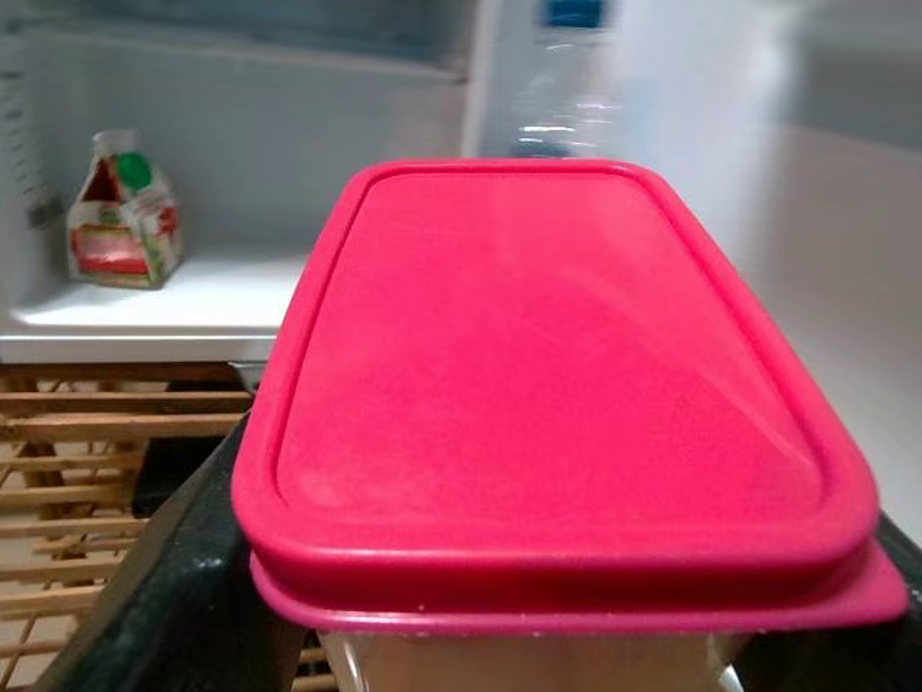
The physical length of the small carton at column 123, row 225 comes to roughly 124 mm.
The small carton at column 123, row 225 lies at a distance from the red lid at column 556, row 382 of about 495 mm.
